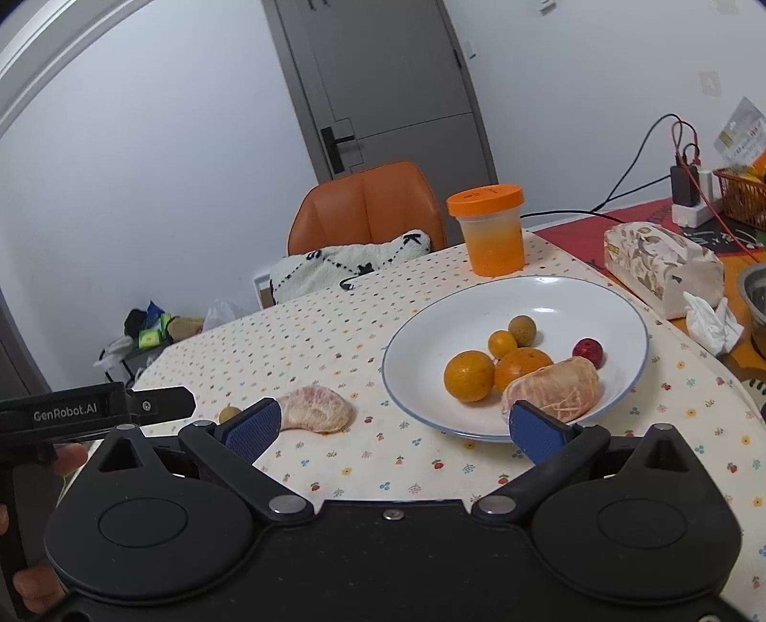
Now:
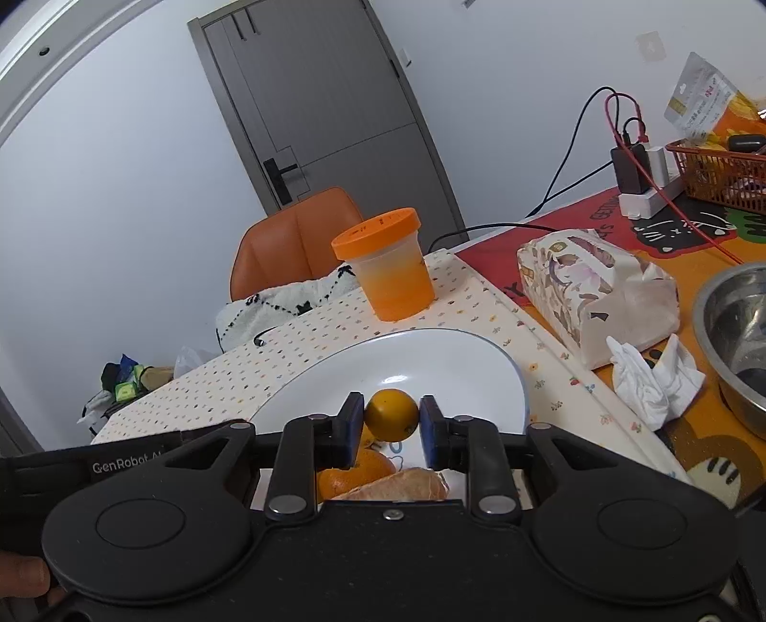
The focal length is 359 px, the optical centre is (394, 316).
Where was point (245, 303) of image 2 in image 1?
[305, 257]
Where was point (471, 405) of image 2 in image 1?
[589, 332]
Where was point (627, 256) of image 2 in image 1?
[693, 243]
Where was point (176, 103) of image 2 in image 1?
[239, 62]
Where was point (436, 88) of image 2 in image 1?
[498, 83]
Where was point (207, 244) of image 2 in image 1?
[254, 202]
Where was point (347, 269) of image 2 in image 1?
[414, 237]
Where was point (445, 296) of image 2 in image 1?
[535, 262]
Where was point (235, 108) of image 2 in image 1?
[299, 74]
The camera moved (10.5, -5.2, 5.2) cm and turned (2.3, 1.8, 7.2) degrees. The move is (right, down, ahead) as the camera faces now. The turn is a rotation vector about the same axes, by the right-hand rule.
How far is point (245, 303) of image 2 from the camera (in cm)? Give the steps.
Match in image 1: (305, 257)
Lens distortion: too large to triangulate
Depth by eye ≈ 87.8 cm
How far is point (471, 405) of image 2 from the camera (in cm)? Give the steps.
Match in image 1: (589, 332)
Lens distortion: too large to triangulate
Depth by eye ≈ 21.6 cm
